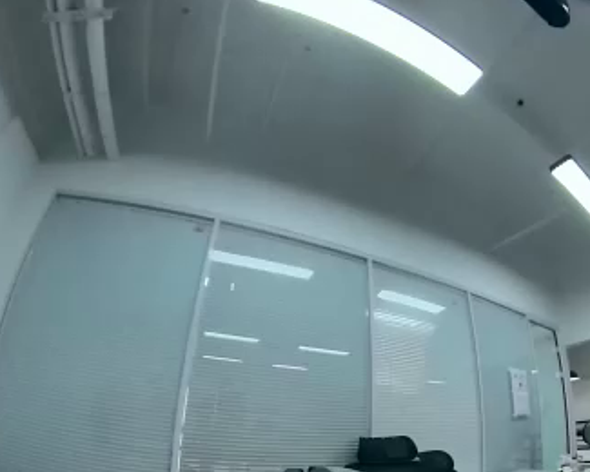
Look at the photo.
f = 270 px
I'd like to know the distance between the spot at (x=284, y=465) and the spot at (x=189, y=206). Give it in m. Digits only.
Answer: 1.7
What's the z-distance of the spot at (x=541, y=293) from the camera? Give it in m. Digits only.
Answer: 3.0
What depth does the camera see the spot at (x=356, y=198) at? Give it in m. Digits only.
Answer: 2.4
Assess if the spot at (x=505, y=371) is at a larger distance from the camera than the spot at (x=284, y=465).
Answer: yes
